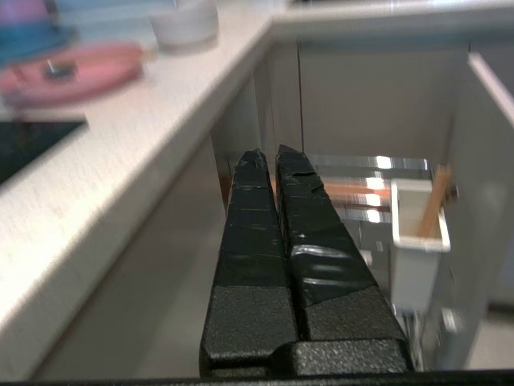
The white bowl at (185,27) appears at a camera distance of 59.7 centimeters.
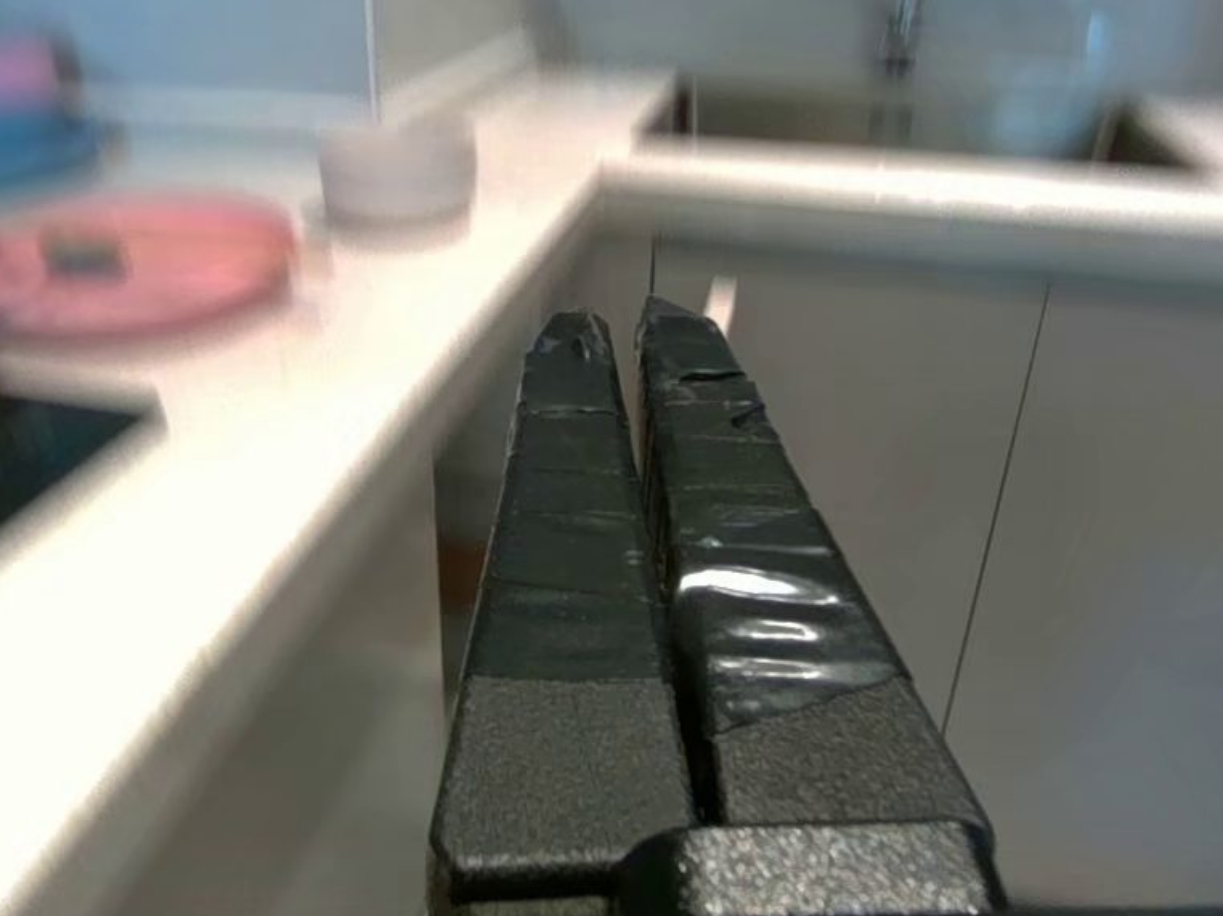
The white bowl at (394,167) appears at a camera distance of 69.2 centimeters.
